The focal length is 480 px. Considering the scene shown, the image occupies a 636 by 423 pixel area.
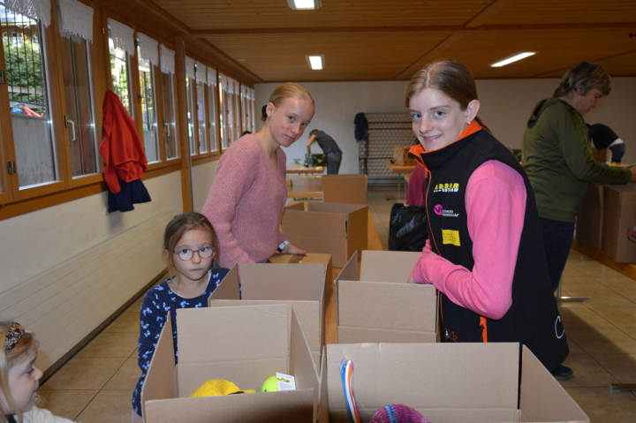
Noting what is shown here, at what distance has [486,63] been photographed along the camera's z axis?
905cm

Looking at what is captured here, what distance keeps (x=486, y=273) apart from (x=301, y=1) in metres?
3.86

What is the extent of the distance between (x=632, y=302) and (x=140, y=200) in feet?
14.1

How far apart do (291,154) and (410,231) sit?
959cm

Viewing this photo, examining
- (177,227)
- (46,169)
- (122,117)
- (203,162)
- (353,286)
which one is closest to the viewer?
(353,286)

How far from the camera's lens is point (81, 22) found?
355 cm

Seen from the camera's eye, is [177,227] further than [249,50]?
No

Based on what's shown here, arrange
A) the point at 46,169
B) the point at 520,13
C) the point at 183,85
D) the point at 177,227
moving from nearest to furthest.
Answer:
the point at 177,227, the point at 46,169, the point at 520,13, the point at 183,85

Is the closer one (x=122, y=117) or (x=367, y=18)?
(x=122, y=117)

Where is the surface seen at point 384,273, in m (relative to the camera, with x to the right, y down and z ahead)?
(0.25, 0.23, 1.75)

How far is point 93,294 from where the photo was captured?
135 inches

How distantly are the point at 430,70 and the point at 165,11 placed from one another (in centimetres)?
443

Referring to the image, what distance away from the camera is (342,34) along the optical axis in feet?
19.4

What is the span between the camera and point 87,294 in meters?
3.34

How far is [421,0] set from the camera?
4.41 meters

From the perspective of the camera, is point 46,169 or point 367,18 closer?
point 46,169

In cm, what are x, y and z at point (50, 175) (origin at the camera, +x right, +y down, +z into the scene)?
(-185, -25, 330)

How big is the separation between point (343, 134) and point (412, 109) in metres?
11.4

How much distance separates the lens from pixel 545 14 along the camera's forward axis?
504cm

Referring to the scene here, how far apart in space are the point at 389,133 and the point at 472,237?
11.4m

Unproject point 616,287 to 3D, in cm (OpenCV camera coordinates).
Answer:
(282, 72, 452)

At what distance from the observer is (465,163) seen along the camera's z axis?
109 centimetres

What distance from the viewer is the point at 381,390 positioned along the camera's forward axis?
85 cm
